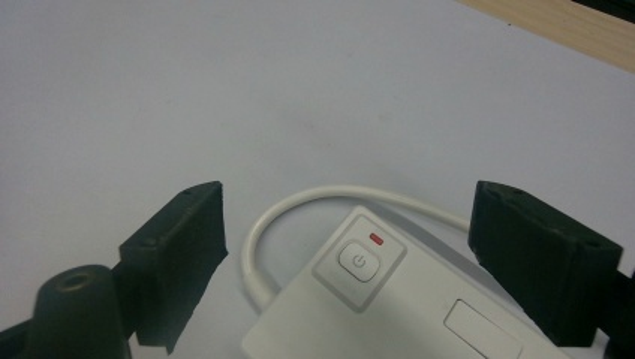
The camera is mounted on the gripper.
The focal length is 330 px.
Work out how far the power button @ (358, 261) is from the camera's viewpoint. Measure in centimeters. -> 14.7 cm.
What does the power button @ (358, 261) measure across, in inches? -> 0.5 in.
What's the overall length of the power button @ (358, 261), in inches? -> 0.7 in.
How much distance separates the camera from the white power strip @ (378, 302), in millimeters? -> 140 mm.
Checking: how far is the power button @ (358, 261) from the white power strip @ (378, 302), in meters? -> 0.019 m.
